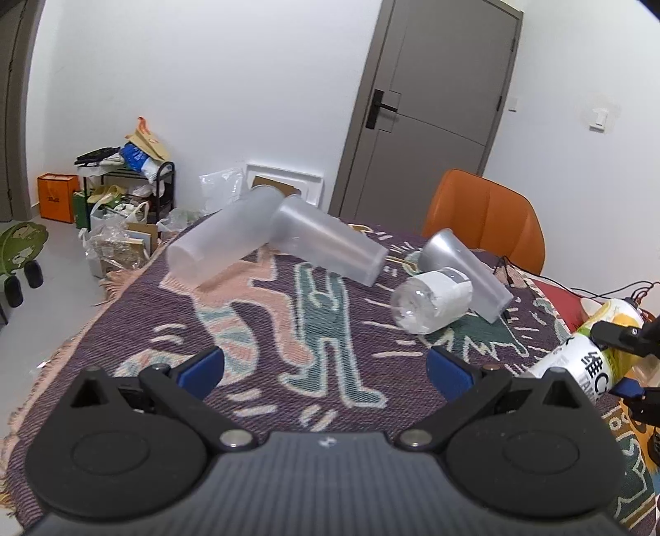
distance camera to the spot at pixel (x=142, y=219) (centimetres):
137.8
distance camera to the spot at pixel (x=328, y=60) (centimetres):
132.0
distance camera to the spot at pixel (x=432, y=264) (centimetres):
42.9
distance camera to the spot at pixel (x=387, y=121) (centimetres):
148.2
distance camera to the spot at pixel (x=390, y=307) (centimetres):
36.8
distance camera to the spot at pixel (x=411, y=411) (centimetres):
24.1
